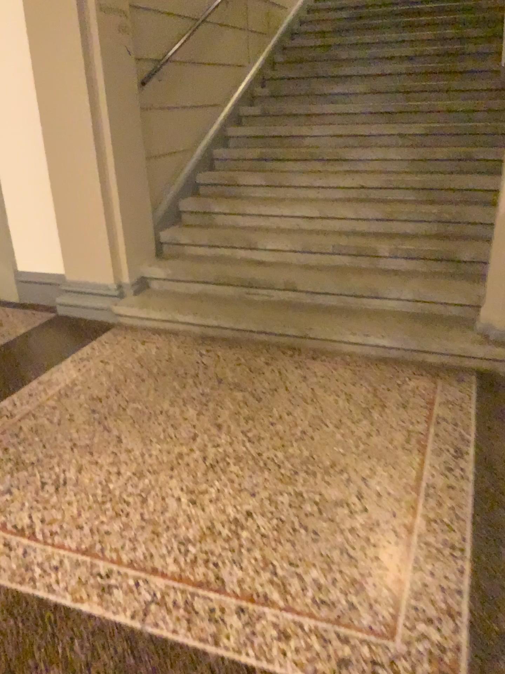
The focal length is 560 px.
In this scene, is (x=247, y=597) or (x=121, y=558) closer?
(x=247, y=597)

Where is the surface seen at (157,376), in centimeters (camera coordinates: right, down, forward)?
(-50, 25, 299)

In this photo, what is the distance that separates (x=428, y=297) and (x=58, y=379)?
2.12 m

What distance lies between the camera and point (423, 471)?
2.17m

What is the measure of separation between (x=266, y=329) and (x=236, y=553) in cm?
163

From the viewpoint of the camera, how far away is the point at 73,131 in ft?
11.0

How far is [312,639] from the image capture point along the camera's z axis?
151cm

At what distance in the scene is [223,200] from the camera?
14.0 ft

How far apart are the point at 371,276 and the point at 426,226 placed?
1.84ft

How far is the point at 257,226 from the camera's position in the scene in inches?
157

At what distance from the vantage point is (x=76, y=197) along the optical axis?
3.51m

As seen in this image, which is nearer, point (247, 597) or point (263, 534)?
point (247, 597)

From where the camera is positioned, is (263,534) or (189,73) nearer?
(263,534)

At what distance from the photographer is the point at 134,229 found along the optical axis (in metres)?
3.69

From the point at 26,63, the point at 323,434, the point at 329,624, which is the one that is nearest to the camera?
the point at 329,624

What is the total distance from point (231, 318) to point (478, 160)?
2.25 m

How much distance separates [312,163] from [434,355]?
206 cm

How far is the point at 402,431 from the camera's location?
242 cm

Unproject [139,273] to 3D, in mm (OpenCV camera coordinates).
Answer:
(-753, -375, 3775)

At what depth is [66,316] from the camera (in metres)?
3.82

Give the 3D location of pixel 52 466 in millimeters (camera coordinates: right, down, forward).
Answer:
(-809, 554, 2285)

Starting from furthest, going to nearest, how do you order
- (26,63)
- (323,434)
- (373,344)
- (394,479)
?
(26,63) → (373,344) → (323,434) → (394,479)

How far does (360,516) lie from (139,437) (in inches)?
40.1
